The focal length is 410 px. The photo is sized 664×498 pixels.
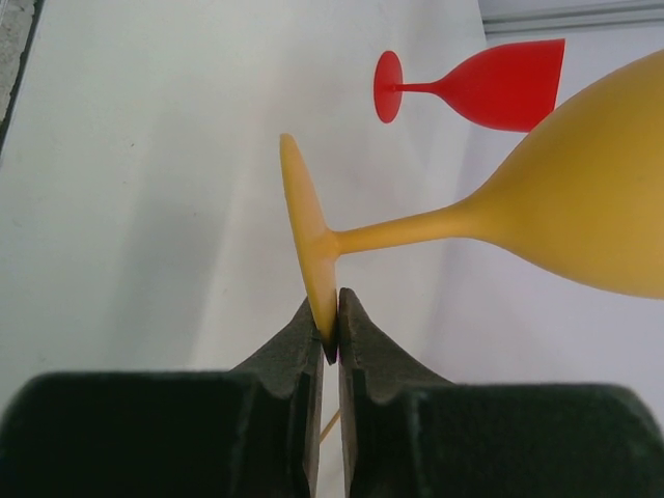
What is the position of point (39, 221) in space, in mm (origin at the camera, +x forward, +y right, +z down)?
(173, -127, -12)

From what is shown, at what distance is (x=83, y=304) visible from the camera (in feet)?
0.641

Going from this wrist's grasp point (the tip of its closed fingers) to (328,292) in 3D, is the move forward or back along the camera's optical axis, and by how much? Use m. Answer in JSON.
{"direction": "back", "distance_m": 0.031}

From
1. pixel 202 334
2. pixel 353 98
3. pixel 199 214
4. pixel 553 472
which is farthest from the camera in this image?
pixel 353 98

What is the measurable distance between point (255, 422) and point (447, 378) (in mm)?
786

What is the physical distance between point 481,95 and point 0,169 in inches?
14.21

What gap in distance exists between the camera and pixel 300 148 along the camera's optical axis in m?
0.326

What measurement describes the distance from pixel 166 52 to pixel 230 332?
183 millimetres

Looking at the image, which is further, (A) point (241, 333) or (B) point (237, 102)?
(A) point (241, 333)

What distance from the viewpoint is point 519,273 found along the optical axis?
0.734m

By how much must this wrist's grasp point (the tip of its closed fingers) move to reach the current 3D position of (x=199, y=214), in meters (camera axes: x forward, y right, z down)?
(0.099, -0.081, -0.038)

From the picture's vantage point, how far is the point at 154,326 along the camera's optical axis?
0.234 m

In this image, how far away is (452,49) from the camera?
615 mm

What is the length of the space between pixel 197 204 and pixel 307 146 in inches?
4.80

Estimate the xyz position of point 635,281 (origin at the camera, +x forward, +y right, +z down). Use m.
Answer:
(0.116, 0.087, 0.010)

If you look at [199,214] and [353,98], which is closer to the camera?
[199,214]

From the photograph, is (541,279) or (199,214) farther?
(541,279)

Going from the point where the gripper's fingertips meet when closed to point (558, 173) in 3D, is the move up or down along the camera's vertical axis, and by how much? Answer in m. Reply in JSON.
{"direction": "up", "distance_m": 0.039}

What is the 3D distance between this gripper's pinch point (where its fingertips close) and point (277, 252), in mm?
181

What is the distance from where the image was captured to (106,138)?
19.1 centimetres

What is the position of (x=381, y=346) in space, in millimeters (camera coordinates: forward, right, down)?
(91, 10, 22)

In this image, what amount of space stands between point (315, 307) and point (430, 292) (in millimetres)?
664

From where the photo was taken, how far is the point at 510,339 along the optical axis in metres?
0.723

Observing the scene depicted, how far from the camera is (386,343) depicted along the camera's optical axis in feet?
0.305

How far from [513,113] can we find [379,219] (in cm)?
18.5

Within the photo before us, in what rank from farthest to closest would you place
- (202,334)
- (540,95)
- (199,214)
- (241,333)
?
1. (540,95)
2. (241,333)
3. (202,334)
4. (199,214)

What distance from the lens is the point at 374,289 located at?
51.0 cm
